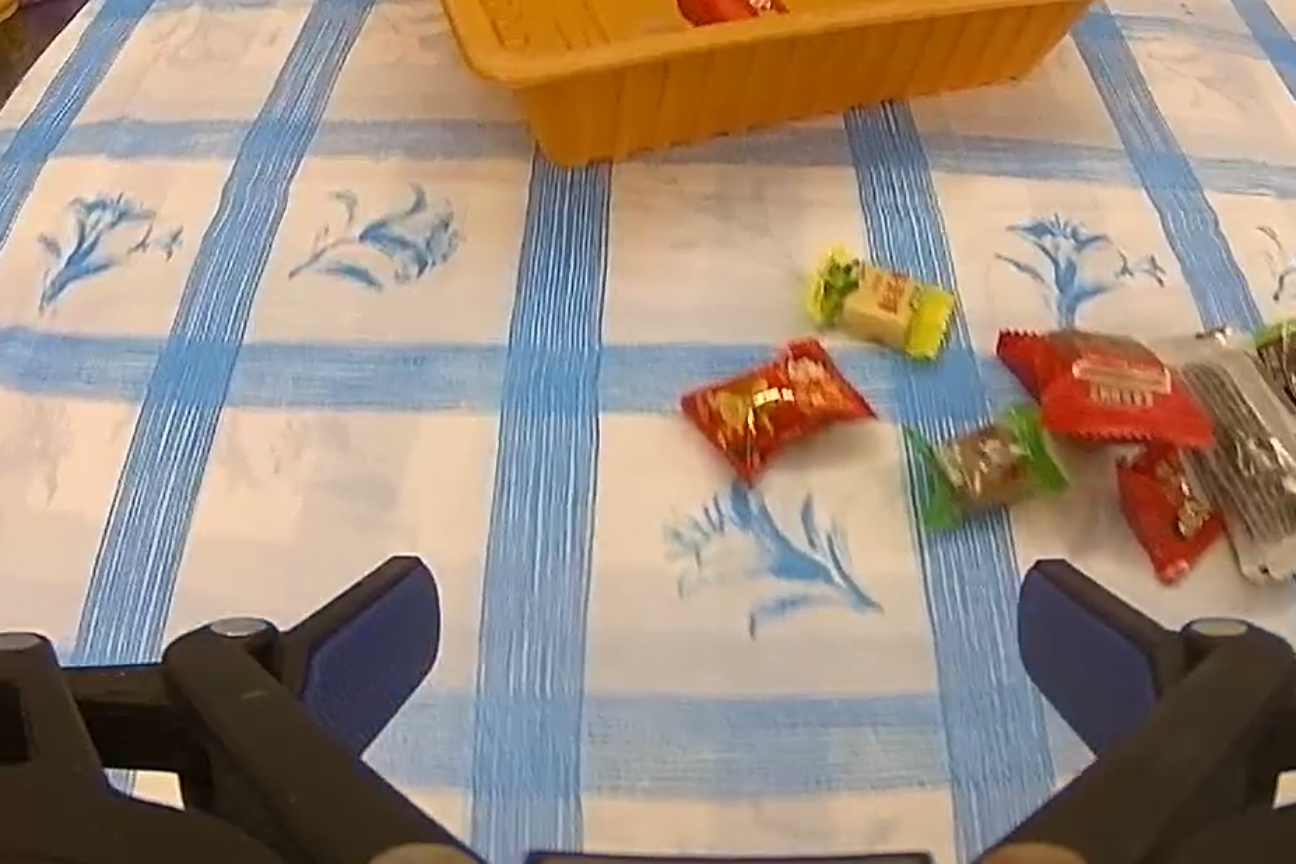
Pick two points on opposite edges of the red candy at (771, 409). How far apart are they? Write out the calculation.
Actual size ≈ 4.5 cm
Opposite edges: (708, 443), (842, 372)
Size in the image = √((842 - 708)² + (443 - 372)²) = 152 px
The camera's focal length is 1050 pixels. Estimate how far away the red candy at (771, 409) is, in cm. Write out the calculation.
Distance = focal length × actual size / size in the image = 1050 × 4.5 / 152 = 31.1 cm
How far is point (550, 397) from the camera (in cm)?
30.7
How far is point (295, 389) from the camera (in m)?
0.30
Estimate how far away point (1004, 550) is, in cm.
28.3
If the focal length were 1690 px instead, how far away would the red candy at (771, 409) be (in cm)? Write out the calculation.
Distance = focal length × actual size / size in the image = 1690 × 4.5 / 152 = 50.0 cm
